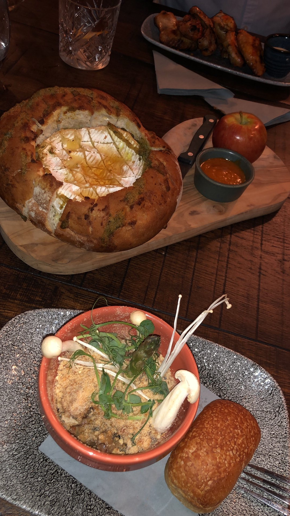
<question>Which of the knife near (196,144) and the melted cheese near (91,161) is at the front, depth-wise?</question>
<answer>The melted cheese.</answer>
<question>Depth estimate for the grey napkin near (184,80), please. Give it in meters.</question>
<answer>~0.793 m.</answer>
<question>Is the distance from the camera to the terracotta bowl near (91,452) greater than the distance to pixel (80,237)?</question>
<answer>No.</answer>
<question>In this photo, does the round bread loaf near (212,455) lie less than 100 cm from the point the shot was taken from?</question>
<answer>Yes.</answer>
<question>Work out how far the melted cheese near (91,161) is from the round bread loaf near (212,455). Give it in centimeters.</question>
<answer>~31.3 cm.</answer>
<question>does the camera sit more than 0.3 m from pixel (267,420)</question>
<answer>Yes.</answer>
